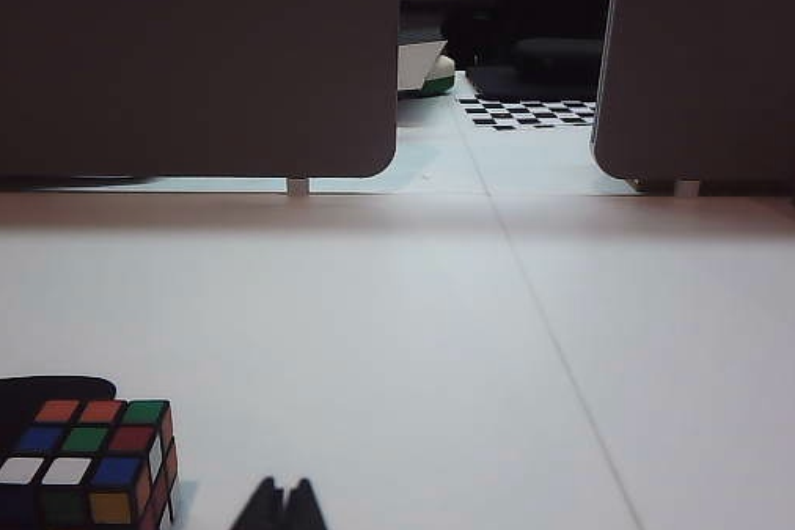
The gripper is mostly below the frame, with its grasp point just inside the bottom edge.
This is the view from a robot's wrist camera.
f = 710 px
Question: How far must the end effector move forward until its tips are level with the cube near (87, 485) in centimetres? Digits only.
Answer: 12.0

Question: In which direction and by how much should the end effector translate sideways to align with the cube near (87, 485) in centimetres?
Answer: left by 9.7

